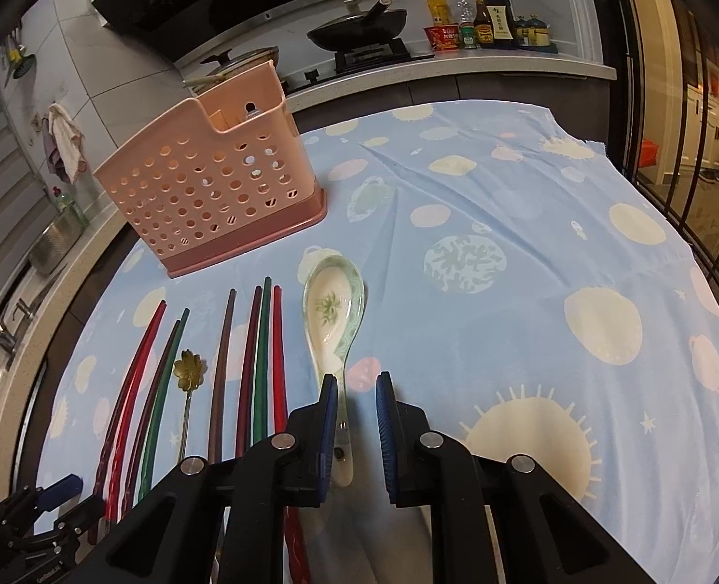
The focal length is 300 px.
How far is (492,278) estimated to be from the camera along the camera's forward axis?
159mm

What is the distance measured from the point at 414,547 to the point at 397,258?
0.529 ft

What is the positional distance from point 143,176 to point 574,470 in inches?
13.19

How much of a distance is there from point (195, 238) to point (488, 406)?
0.861ft

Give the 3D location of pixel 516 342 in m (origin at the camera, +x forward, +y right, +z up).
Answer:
(0.130, 0.076, -0.023)

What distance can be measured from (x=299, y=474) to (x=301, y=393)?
0.081 meters

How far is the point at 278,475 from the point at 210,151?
0.218 meters

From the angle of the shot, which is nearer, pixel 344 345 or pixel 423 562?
pixel 423 562

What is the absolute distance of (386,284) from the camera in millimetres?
178

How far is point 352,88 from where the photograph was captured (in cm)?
57.6

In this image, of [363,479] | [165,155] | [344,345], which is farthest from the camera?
[165,155]

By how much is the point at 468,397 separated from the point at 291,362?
95 millimetres

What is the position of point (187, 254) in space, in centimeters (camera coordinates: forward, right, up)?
(25.5, -16.6, 3.8)

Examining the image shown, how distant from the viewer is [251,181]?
0.215 metres

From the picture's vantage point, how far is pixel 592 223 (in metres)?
0.165

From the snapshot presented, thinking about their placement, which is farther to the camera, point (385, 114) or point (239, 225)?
point (385, 114)

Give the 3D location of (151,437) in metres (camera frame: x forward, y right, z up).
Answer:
(0.146, -0.139, -0.094)

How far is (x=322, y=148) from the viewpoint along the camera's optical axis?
1.234 ft

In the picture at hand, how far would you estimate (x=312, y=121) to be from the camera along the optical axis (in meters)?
0.640

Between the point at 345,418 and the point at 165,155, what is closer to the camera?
the point at 345,418

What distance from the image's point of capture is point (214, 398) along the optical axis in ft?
0.509

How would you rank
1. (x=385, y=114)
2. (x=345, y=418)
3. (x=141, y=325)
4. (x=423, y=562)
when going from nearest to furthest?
(x=423, y=562) < (x=345, y=418) < (x=141, y=325) < (x=385, y=114)

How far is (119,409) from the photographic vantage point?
17.0 centimetres
